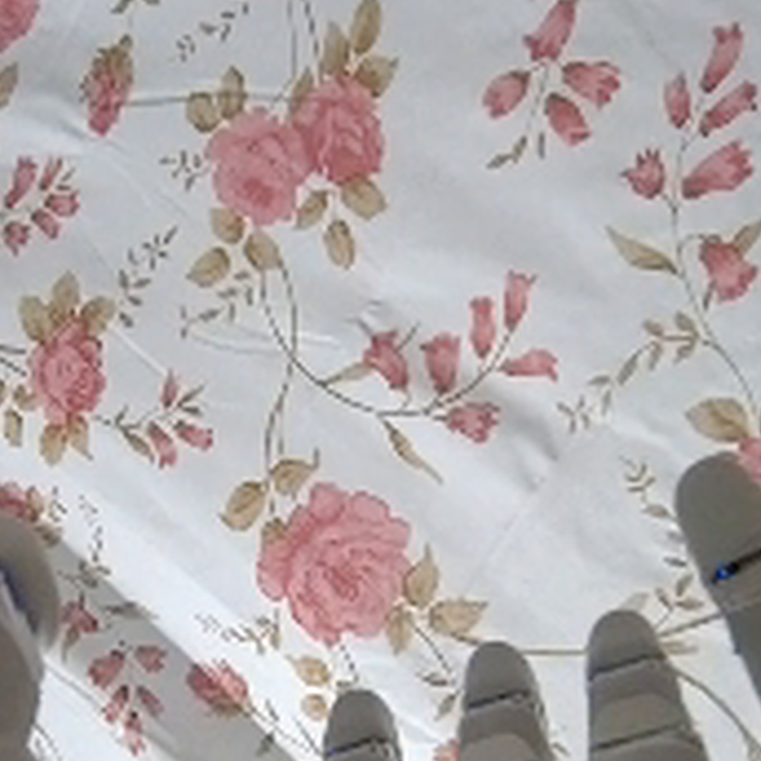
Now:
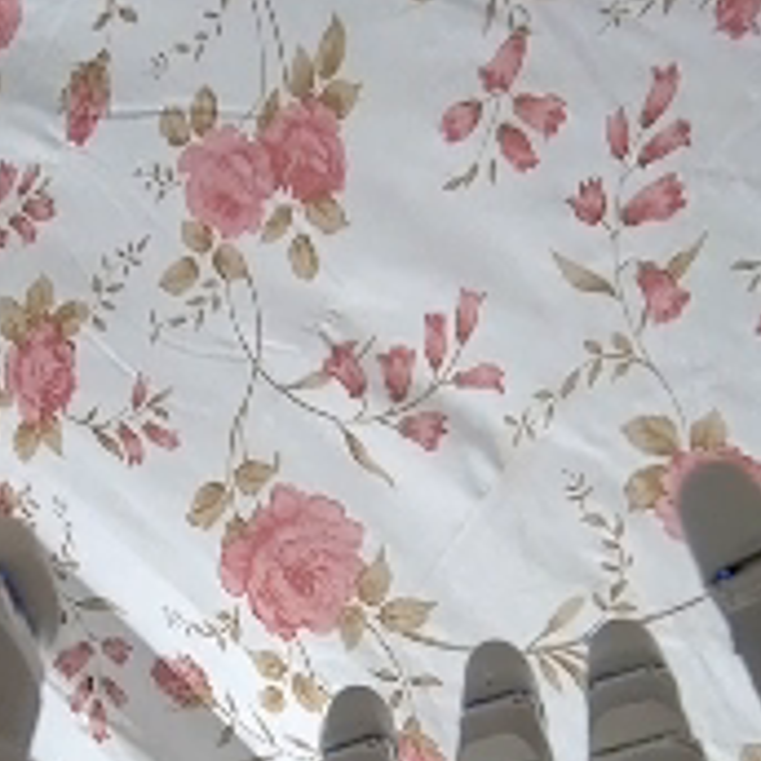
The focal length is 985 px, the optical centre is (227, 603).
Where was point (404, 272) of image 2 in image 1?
[449, 255]
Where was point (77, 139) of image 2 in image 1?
[100, 129]
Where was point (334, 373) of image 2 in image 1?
[374, 365]
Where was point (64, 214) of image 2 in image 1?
[88, 208]
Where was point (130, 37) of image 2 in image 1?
[153, 20]
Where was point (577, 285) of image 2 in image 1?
[635, 263]
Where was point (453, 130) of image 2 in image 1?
[498, 104]
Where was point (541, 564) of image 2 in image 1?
[601, 560]
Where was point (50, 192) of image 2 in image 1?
[73, 185]
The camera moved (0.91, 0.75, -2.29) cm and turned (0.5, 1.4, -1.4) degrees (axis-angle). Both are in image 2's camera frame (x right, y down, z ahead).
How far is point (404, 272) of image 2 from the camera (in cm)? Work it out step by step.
Match in image 1: (449, 255)
Lens distortion: small, but non-square pixels can throw off triangulation
Depth ≈ 52.1 cm
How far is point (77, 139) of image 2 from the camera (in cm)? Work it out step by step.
Match in image 1: (100, 129)
Lens distortion: small, but non-square pixels can throw off triangulation
Depth ≈ 60.1 cm
